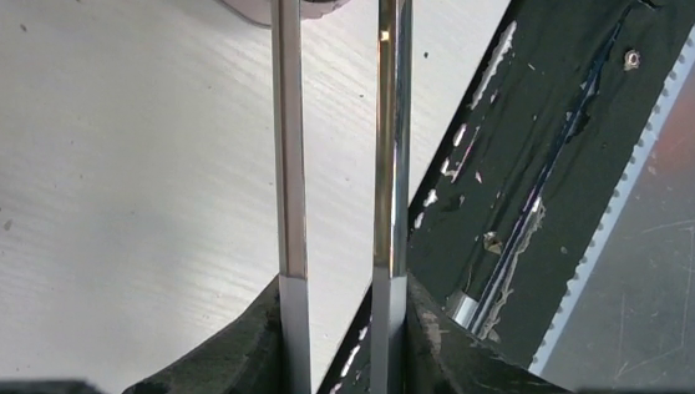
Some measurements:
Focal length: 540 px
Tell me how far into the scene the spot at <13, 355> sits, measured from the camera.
The z-distance from the camera to the spot at <13, 355> is 20.4 cm.

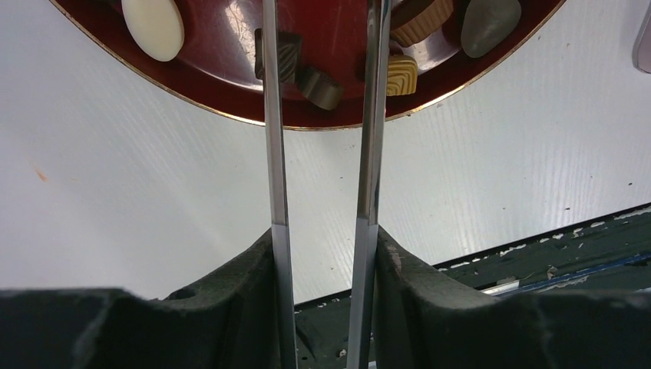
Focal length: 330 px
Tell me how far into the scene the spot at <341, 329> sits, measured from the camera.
The z-distance from the camera to the spot at <341, 329> is 34.6 cm.

